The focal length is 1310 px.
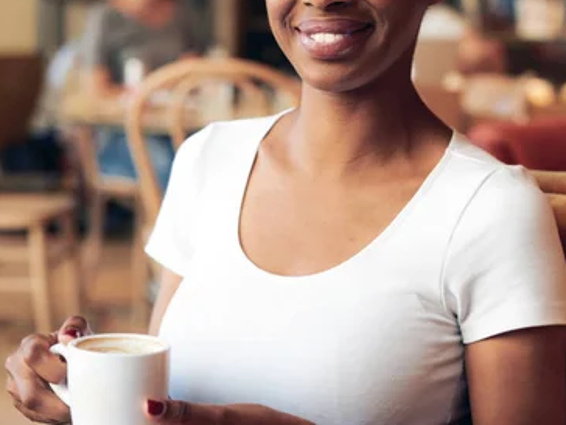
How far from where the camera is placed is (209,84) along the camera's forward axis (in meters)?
4.66

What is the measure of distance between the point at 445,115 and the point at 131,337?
2.42 metres

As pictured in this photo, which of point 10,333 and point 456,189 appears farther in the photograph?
point 10,333

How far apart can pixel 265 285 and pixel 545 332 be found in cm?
25

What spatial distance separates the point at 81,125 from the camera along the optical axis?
4.64 m

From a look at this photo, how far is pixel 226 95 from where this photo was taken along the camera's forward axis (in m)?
4.45

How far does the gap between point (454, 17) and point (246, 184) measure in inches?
135

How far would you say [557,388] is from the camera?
44.4 inches

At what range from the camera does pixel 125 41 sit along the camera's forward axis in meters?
5.17

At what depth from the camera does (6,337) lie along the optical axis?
465 centimetres

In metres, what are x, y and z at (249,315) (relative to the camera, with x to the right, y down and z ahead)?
(-0.03, 0.09, 1.18)

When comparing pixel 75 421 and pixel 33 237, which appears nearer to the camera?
pixel 75 421

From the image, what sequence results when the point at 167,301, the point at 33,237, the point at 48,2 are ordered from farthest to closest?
the point at 48,2, the point at 33,237, the point at 167,301

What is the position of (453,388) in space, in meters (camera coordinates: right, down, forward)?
(0.15, 0.16, 1.17)

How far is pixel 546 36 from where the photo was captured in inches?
189

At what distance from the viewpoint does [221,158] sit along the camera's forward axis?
1.33 m

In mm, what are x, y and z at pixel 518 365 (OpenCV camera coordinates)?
(199, 129, 1113)

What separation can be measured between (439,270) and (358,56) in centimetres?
20

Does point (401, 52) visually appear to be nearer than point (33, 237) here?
Yes

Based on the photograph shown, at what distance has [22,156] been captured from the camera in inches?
228

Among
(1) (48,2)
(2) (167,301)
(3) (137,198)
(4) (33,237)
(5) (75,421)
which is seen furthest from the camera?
(1) (48,2)

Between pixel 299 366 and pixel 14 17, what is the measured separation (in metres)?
6.94

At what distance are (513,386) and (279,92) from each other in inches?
140
